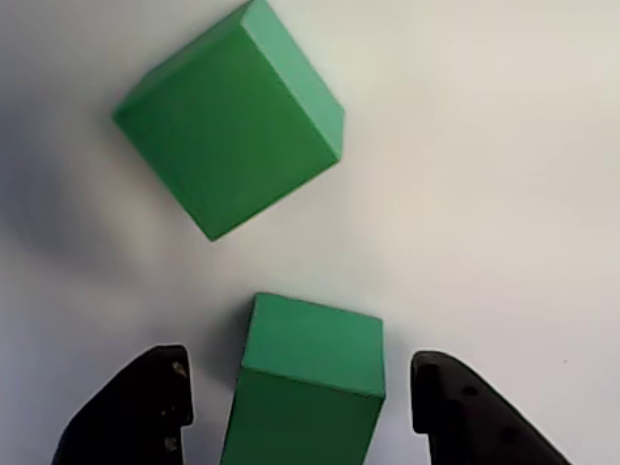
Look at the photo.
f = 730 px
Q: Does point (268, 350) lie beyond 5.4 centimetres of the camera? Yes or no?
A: Yes
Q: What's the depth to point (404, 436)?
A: Point (404, 436) lies at roughly 13.3 centimetres from the camera.
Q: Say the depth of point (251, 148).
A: From where the picture was taken, point (251, 148) is about 8.7 centimetres away.
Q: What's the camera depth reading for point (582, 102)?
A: The distance from the camera to point (582, 102) is 10.3 centimetres.
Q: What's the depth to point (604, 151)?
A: Along the camera's viewing axis, point (604, 151) is 10.5 centimetres out.
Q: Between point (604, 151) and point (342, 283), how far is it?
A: Measured point to point, point (342, 283) and point (604, 151) are 4.9 centimetres apart.
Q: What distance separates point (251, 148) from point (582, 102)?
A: The Euclidean distance from point (251, 148) to point (582, 102) measures 5.2 centimetres.
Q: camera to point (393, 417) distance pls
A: The camera sees point (393, 417) at a depth of 13.1 centimetres.
